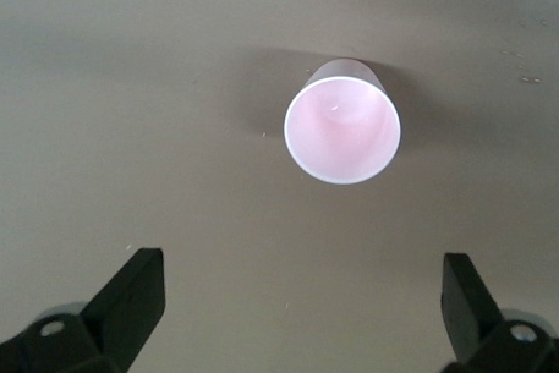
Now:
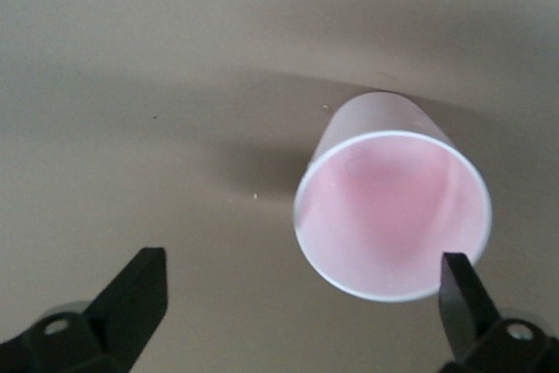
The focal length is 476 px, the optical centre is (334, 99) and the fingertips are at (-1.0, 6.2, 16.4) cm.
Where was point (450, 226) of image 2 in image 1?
[381, 145]
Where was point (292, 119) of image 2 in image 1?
[282, 80]
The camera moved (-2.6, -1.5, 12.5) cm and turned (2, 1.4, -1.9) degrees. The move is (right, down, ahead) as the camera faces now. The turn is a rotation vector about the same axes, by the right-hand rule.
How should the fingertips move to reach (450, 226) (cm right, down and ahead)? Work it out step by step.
In image 1: (381, 145)
Lens distortion: small
Without the rotation = (381, 145) rotated by (-2, -1.4, 1.9) degrees = (368, 163)
Parallax in x = 368 - 450 = -82 px
Pixels from centre = 368 - 334 = 34 px
Depth = (focal length * move right - pixels from centre * move ahead) / parallax = (476 * (-2.6) - 34 * 12.5) / (-82) = (-1237.6 - 425) / (-82) = -1662.6 / (-82) = 20.3 cm
Right of the camera = (x - centre x) * depth / focal length = (450 - 334) * 20.3 / 476 = 4.9 cm
Down from the camera = (y - centre y) * depth / focal length = (226 - 99) * 20.3 / 476 = 5.4 cm
Offset = (right, down, depth) - fingertips = (4.9, 5.4, 20.3) - (-1.0, 6.2, 16.4) = (5.9, -0.8, 3.9) cm
Is that point where the fingertips would close? no
